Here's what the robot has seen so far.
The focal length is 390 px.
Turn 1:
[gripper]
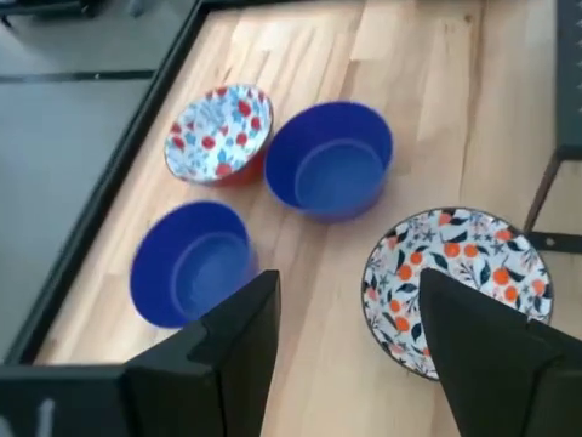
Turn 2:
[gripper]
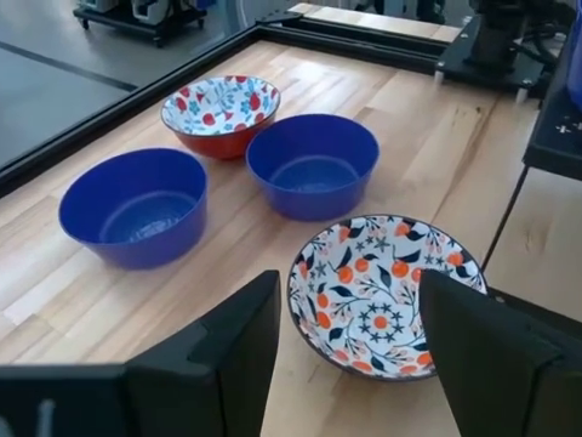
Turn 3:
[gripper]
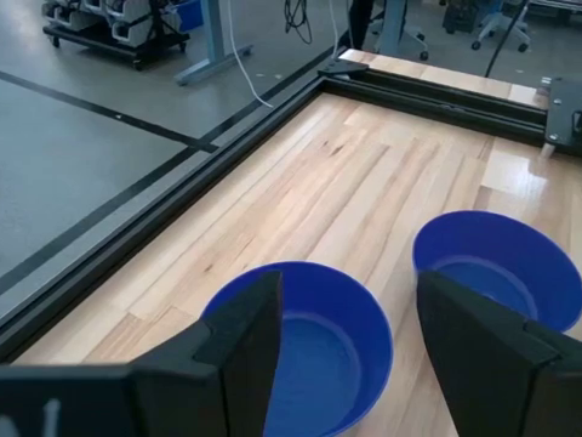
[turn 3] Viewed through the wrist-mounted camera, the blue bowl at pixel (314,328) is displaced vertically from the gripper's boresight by 11.7 centimeters down.
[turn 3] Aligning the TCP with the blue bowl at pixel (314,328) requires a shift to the left.
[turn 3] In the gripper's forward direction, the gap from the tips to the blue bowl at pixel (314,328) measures 15.0 centimeters.
